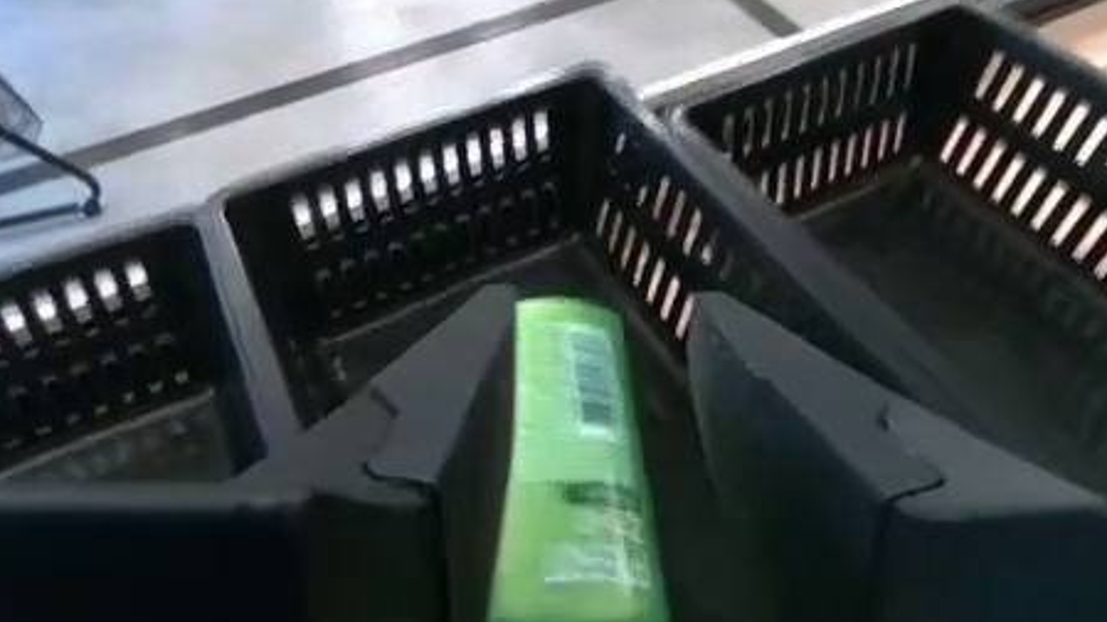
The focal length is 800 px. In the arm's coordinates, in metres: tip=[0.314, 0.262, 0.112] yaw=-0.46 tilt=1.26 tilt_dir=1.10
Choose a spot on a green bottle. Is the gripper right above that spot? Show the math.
Green bottle: pixel (573, 465)
Where the gripper would land: (578, 591)
Gap right in the picture ~ 0.000 m
Gap up in the picture ~ 0.025 m
Picture right, in the arm's axes = (cos(yaw), sin(yaw)) = (cos(-0.46), sin(-0.46)) = (0.896, -0.444)
Picture up, in the arm's axes = (-sin(yaw), cos(yaw)) = (0.444, 0.896)
Move = gap right * picture right + gap up * picture up = 0.000 * (0.896, -0.444) + 0.025 * (0.444, 0.896) = (0.011, 0.022) m
New position = tip + move = (0.314, 0.262) + (0.011, 0.022) = (0.325, 0.284) m
Length of the move = sqrt(0.011**2 + 0.022**2) = 0.025 m
Lined up (within 0.02 m)? 0.025 >= 0.02, so no
